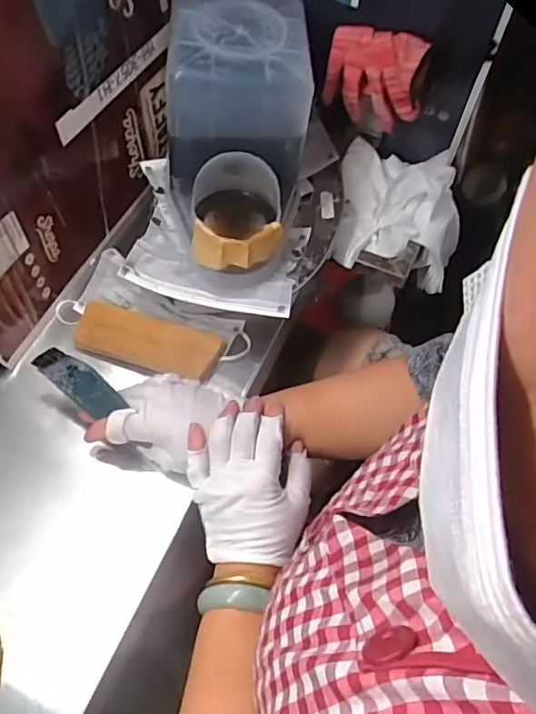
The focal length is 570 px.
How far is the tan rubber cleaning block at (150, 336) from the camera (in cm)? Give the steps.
Endpoints: (78, 321), (218, 362)
Real span ≈ 14.9 cm
Apparent span = sqrt((218 - 78)^2 + (362 - 321)^2) = 146 px
Depth = focal length * real span / apparent span = 570 * 14.9 / 146 = 58.2 cm
